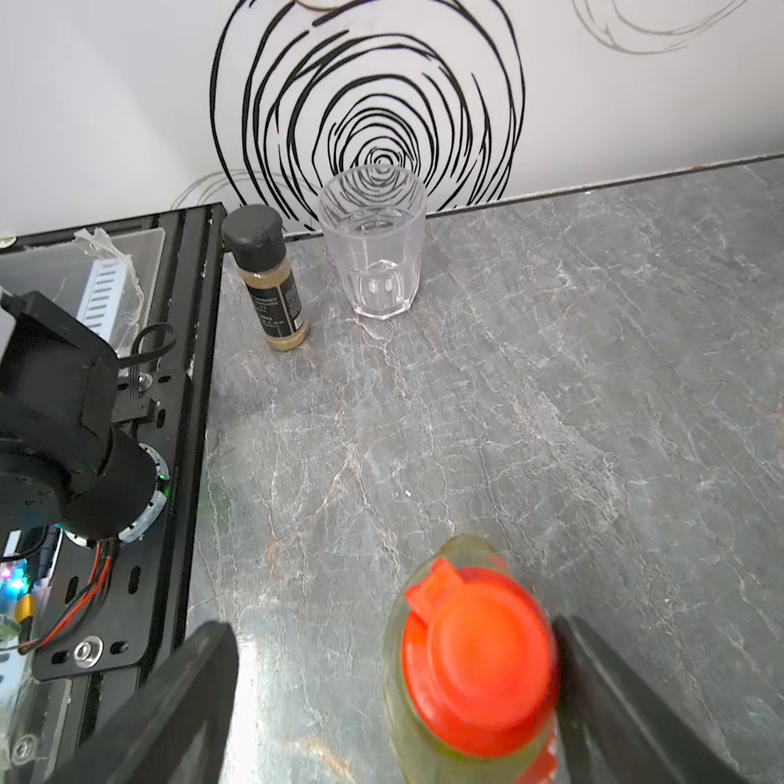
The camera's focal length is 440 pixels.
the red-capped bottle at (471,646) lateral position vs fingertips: right by 1.3 cm
